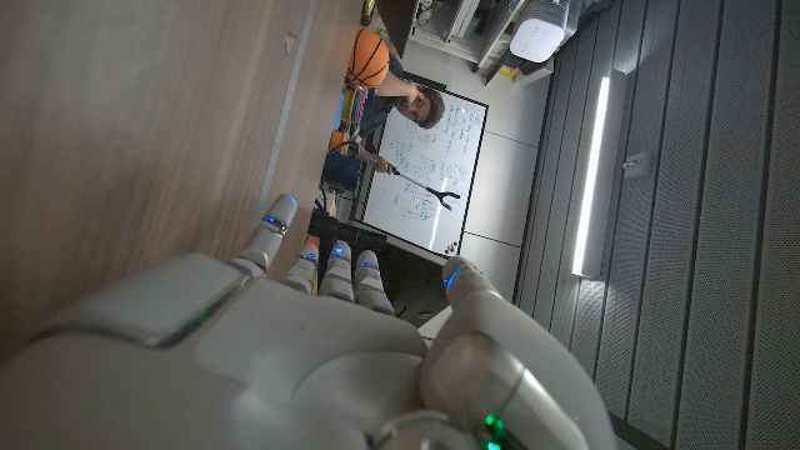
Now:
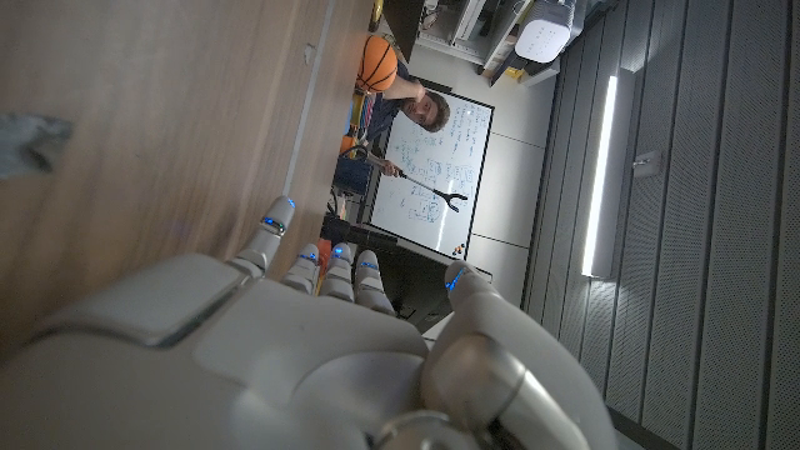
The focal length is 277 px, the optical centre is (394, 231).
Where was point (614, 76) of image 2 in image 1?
[607, 77]
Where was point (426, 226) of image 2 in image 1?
[419, 224]
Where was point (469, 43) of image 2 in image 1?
[464, 40]
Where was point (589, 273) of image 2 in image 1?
[579, 272]
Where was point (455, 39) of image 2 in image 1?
[450, 36]
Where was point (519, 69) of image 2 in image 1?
[513, 68]
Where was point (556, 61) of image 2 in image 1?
[550, 61]
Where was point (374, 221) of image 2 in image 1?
[366, 219]
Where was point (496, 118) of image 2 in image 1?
[490, 116]
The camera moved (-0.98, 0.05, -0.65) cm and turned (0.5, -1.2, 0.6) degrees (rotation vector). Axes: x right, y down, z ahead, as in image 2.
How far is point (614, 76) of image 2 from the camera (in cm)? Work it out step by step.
Same point in image 1: (607, 77)
Lens distortion: small, but non-square pixels can throw off triangulation
Estimated depth ≈ 176.8 cm
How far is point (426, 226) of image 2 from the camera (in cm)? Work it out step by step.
Same point in image 1: (419, 224)
Lens distortion: small
Corrected for the turn = (419, 224) rotated by (-0.5, 1.2, -0.6) degrees = (425, 226)
Disparity in x = 425 − 426 = -1 px, too small to triangulate
Estimated depth ≈ 203.3 cm
